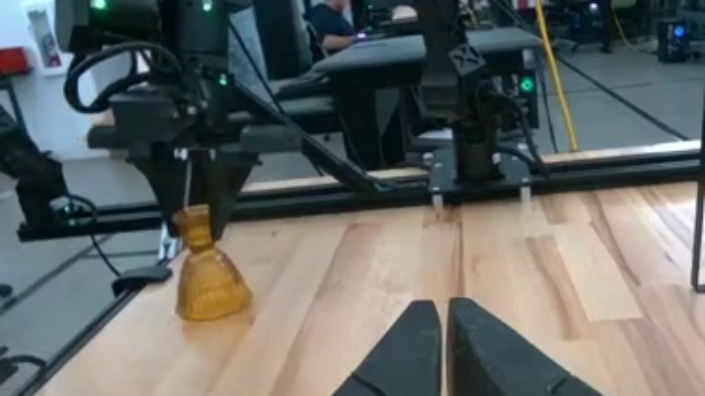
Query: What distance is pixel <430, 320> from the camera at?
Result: around 9.2 cm
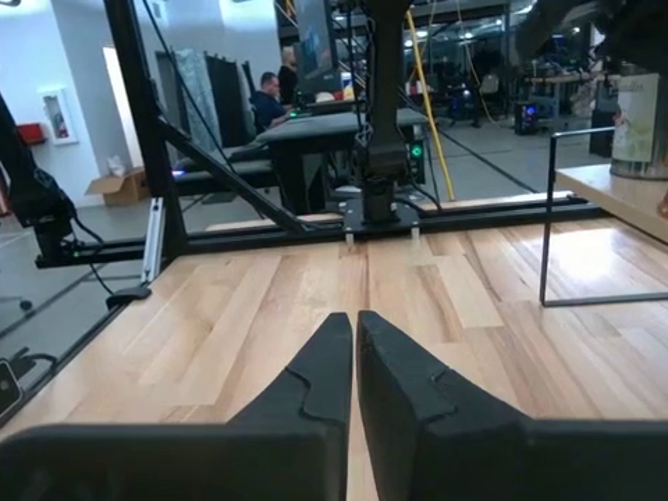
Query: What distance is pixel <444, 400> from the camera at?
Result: around 6.5 cm
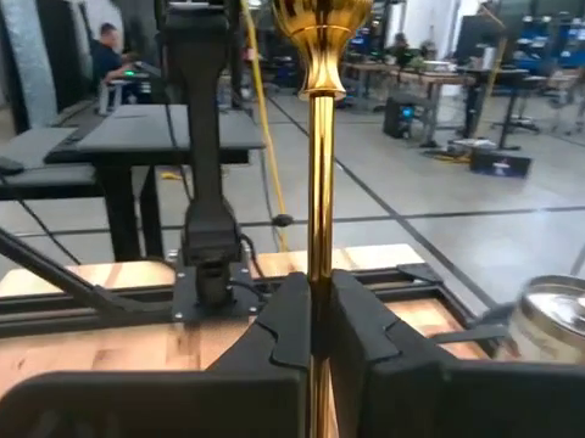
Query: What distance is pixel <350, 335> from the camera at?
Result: around 7.1 cm
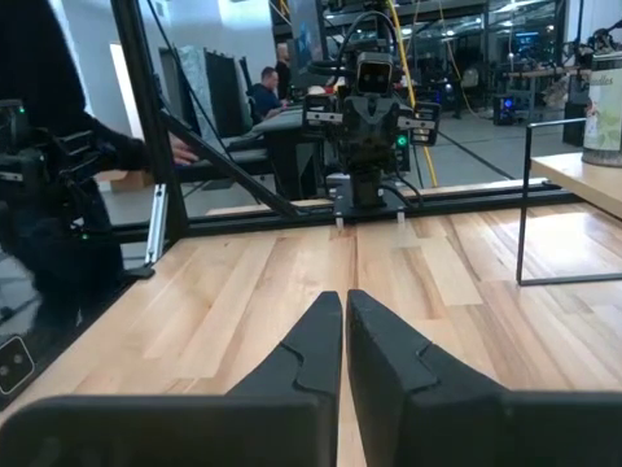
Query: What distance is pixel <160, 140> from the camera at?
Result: around 74.3 cm
